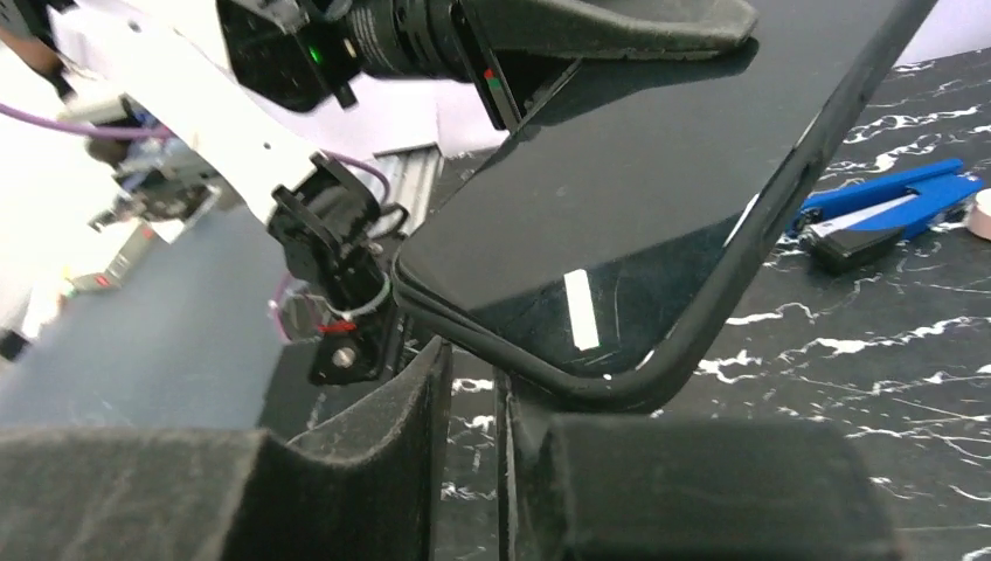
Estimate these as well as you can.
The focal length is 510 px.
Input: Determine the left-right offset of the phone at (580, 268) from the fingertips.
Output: 0.9 inches right
